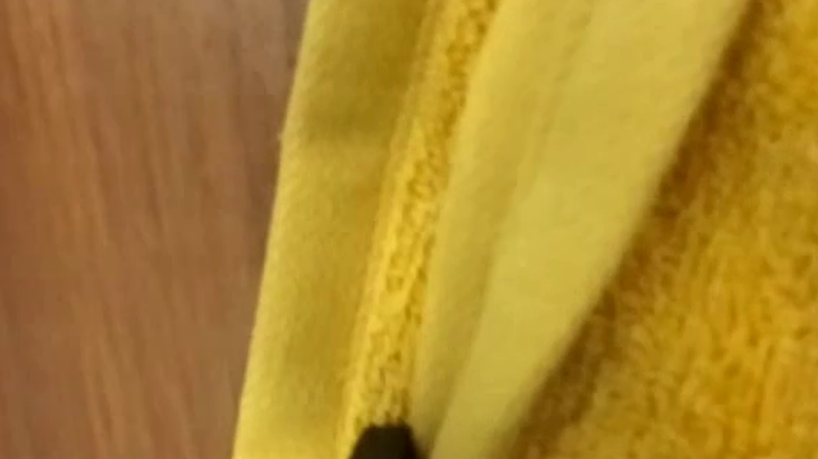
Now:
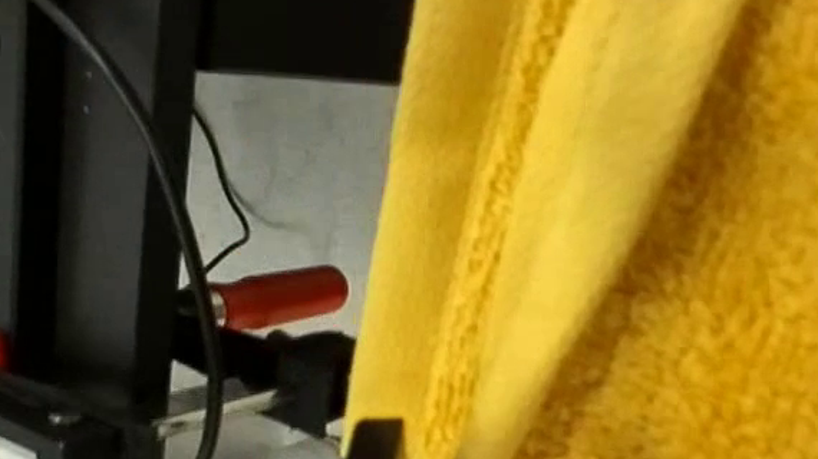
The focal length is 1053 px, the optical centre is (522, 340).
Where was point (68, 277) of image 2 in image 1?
out of view
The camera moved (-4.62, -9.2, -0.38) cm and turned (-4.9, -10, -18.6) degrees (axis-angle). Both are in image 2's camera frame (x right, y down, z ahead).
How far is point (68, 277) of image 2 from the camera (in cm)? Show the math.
Same point in image 1: out of view, so can't triangulate
Depth ≈ 30.2 cm
